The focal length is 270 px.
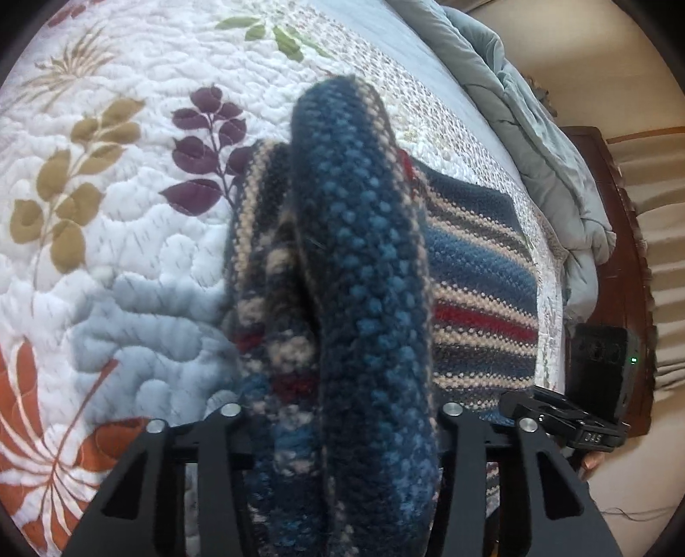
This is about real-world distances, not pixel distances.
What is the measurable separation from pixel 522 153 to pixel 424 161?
0.627m

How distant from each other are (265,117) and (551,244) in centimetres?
92.9

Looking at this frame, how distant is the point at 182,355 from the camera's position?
92mm

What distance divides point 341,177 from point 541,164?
863 millimetres

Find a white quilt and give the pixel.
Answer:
(104, 213)

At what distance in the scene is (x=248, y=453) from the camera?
2.44 inches

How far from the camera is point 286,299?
0.084 meters

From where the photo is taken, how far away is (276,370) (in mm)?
81

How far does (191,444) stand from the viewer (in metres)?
0.059

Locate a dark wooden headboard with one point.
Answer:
(622, 257)

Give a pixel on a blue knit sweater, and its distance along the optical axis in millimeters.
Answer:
(363, 274), 68 millimeters

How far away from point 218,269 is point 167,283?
25 millimetres

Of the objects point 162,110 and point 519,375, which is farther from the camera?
point 519,375

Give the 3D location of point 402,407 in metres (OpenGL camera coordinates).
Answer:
(0.015, -0.032, -0.059)

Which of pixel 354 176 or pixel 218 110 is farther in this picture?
pixel 218 110

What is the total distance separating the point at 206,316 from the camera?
10.4cm

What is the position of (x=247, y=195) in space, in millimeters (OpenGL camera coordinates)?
(-45, 40, -116)

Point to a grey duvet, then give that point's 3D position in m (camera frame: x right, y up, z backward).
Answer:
(536, 140), at (0.579, 0.423, -0.556)

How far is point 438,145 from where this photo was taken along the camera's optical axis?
0.313m

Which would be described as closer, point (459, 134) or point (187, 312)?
point (187, 312)

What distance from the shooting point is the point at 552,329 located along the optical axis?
0.582 meters
